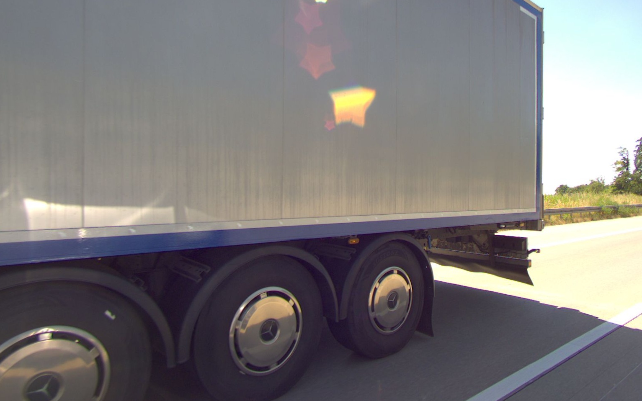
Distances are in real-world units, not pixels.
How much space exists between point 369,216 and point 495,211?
214 cm

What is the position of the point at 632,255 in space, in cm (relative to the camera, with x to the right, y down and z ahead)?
(724, 123, 933)

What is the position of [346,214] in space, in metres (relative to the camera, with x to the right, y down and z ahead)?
(0.20, 0.10, 3.21)

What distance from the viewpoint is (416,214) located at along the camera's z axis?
376 cm

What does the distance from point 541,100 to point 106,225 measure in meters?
5.44

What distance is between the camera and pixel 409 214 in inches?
151

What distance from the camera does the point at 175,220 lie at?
7.83 feet

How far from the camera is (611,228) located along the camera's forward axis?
628 inches

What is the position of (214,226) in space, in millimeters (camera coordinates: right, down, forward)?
(-635, 151, 2534)

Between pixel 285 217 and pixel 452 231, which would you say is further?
pixel 452 231

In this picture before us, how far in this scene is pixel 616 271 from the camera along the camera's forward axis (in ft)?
24.6

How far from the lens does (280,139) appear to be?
3101 mm

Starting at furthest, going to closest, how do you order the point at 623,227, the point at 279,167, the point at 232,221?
the point at 623,227 > the point at 279,167 > the point at 232,221

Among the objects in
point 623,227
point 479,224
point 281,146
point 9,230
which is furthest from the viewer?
point 623,227

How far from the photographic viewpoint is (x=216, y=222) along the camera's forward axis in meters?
2.53

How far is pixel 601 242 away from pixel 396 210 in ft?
36.6

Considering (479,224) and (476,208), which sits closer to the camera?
(476,208)

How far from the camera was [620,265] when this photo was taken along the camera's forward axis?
8066 millimetres

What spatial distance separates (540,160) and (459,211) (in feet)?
6.91

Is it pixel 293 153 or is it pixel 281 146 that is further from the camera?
pixel 293 153

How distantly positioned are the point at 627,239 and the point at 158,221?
1441cm

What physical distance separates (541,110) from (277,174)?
4169mm

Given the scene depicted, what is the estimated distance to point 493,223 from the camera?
17.9 ft
